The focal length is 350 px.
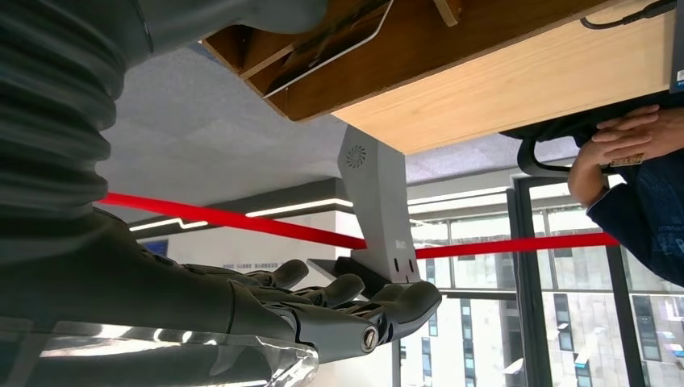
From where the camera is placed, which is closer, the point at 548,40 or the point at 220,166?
the point at 548,40

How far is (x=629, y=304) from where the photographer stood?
3.127m

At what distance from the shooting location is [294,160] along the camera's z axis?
3165 mm

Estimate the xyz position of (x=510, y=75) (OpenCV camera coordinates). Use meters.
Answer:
(0.197, -0.143, 0.403)

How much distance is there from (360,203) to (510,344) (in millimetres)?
3248

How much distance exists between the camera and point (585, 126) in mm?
786

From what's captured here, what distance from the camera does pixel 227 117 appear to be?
229.4 centimetres

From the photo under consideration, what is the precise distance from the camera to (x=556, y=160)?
3.193 meters

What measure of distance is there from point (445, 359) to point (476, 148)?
2.525 metres

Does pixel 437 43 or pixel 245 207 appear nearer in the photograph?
pixel 437 43

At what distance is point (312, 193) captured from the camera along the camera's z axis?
151.37 inches

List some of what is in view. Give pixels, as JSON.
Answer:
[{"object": "flat white-edged card", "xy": [323, 48]}]

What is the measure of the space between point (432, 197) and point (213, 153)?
2.347 metres

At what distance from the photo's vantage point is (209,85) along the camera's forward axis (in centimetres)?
191.7

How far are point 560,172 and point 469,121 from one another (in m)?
0.608

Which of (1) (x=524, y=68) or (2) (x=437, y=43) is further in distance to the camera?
(1) (x=524, y=68)

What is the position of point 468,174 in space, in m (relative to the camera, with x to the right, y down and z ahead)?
(1.347, -0.249, 3.689)

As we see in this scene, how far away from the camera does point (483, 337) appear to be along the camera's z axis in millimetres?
3824
